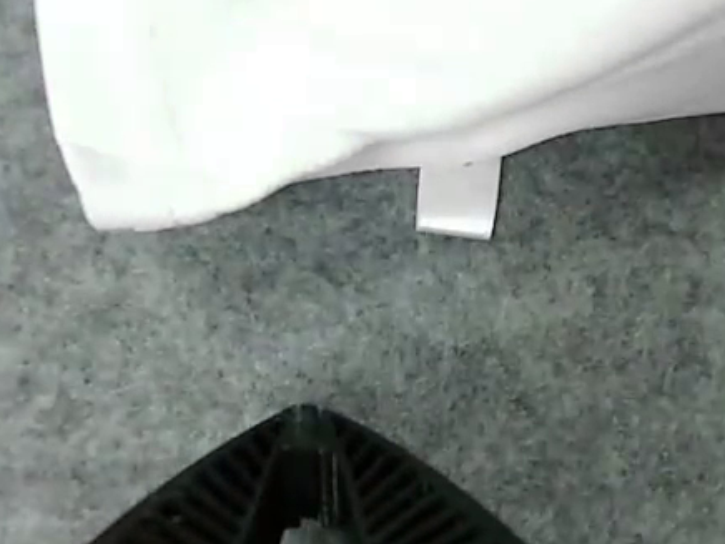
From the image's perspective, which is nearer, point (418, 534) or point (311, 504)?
point (418, 534)

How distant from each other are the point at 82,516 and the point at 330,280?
0.196ft

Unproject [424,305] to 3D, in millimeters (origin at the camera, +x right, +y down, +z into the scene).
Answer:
(11, 6, 137)

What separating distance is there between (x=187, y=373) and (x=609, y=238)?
8.1 centimetres

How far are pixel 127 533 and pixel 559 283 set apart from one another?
8.5 cm

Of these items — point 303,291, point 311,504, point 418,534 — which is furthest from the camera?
point 303,291

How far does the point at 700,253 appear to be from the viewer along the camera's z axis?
0.14 meters

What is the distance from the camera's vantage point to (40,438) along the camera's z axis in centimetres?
13.2

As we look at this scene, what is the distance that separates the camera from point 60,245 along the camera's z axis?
0.14 meters

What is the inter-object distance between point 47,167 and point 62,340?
0.03 meters

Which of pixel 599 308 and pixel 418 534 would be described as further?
pixel 599 308

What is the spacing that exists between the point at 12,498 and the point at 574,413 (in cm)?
10.0

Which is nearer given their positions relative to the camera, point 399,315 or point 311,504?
point 311,504

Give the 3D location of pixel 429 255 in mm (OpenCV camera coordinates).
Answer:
(12, -3, 138)

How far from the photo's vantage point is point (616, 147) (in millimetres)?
142

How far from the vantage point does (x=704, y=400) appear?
13.8cm

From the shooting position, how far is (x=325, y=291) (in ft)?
0.45

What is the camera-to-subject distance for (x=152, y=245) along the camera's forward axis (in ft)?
0.45

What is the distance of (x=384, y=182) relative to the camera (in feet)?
0.46

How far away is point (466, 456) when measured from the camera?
13.5 cm

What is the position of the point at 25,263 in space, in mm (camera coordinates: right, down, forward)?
(-60, -1, 135)

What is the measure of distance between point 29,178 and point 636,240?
4.39 inches

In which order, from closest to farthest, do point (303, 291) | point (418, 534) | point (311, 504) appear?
point (418, 534) < point (311, 504) < point (303, 291)
